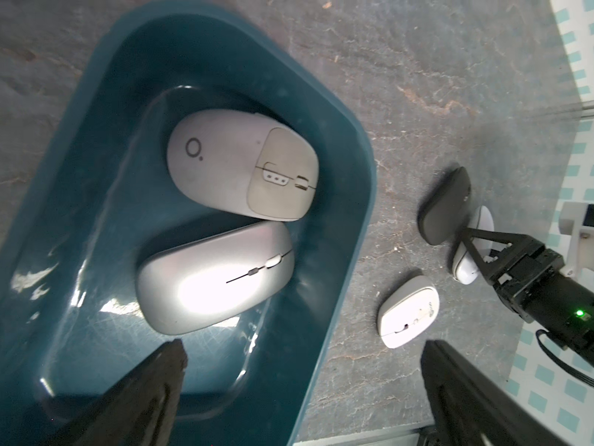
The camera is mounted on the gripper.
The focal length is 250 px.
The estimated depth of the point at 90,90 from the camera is 9.3 centimeters.
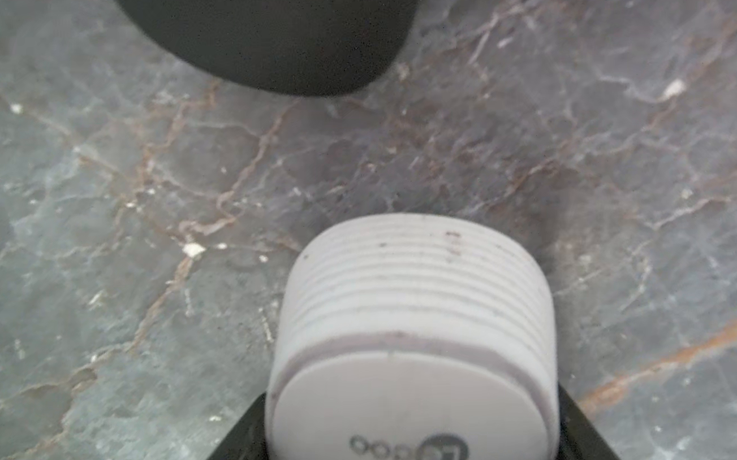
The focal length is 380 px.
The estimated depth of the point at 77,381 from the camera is 12.2 centimeters.
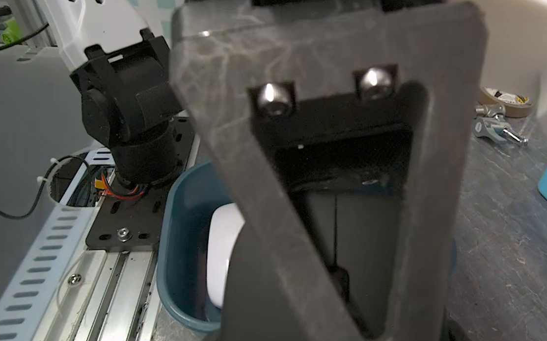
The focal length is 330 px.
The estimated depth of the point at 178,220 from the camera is 31.3 centimeters.
